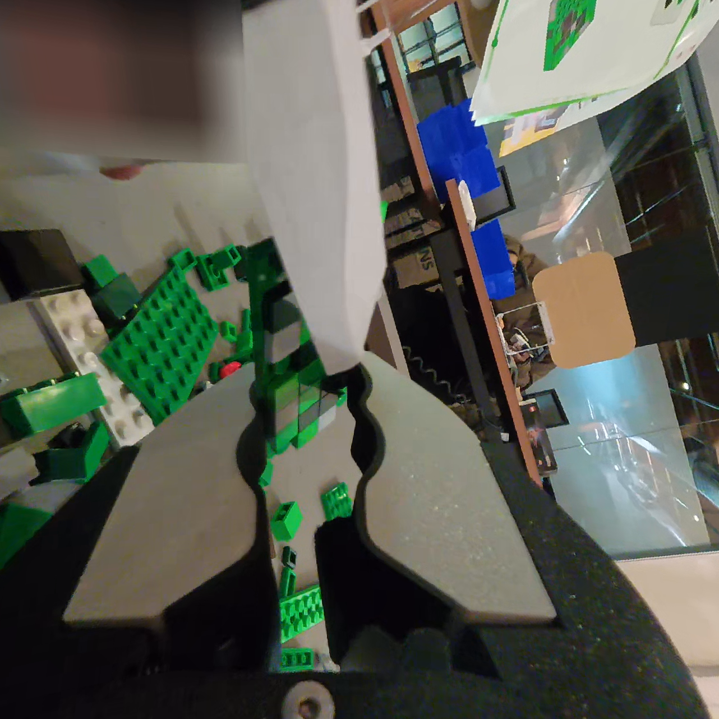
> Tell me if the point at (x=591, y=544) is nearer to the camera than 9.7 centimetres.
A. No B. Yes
B
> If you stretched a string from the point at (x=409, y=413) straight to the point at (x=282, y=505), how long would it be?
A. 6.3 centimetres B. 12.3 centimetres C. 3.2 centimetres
B
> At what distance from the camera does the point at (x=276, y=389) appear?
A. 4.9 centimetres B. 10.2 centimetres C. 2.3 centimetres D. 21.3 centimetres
B
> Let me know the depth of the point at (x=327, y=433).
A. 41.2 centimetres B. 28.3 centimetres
B
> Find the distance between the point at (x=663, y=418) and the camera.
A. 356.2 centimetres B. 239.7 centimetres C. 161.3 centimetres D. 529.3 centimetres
A
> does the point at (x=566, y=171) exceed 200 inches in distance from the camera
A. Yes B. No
B
